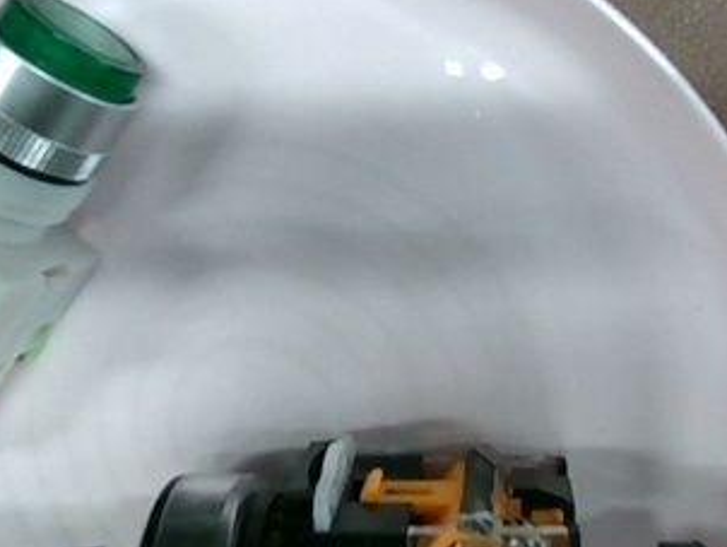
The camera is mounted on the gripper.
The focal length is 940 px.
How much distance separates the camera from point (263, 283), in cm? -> 16.4 centimeters
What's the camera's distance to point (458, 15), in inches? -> 5.6 inches
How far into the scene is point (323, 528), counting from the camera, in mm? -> 142 millimeters
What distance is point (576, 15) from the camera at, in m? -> 0.135 meters
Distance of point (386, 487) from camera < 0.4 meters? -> Yep
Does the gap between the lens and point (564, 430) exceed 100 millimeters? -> Yep
